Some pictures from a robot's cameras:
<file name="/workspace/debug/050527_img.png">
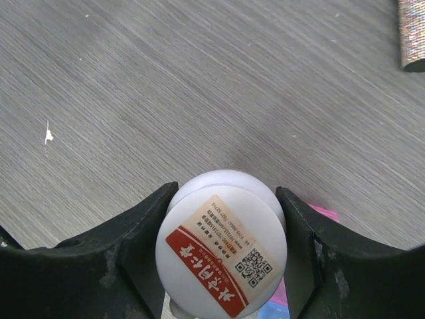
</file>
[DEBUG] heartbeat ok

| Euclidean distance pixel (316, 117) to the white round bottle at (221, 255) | 206 millimetres |
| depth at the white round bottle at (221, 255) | 84 millimetres |
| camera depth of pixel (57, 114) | 296 millimetres |
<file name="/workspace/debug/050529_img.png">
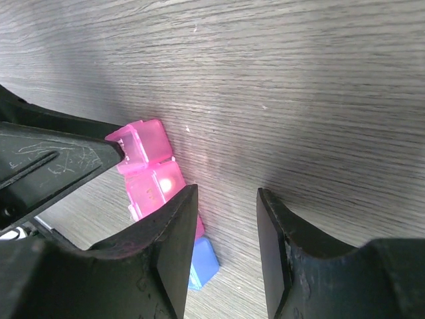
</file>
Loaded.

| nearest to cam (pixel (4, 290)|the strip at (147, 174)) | Pixel (4, 290) |
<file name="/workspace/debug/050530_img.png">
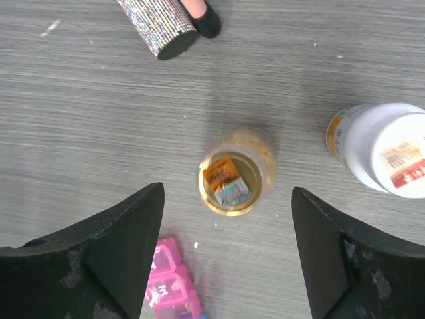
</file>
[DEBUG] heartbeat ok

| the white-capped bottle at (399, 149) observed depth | 126 millimetres |
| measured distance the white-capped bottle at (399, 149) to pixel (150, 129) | 200 millimetres |
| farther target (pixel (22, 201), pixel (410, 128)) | Pixel (22, 201) |
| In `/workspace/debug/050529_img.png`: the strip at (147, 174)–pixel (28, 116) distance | 95 millimetres |
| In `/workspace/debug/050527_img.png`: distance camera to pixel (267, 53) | 266 millimetres |
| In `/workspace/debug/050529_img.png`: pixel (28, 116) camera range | 203 millimetres |
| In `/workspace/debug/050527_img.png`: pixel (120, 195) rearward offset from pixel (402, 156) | 39 millimetres |
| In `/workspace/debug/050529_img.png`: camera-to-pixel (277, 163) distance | 137 millimetres |
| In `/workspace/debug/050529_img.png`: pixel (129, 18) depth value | 174 millimetres |
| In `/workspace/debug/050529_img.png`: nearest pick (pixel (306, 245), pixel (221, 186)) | Pixel (306, 245) |
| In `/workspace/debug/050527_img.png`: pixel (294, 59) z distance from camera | 262 millimetres |
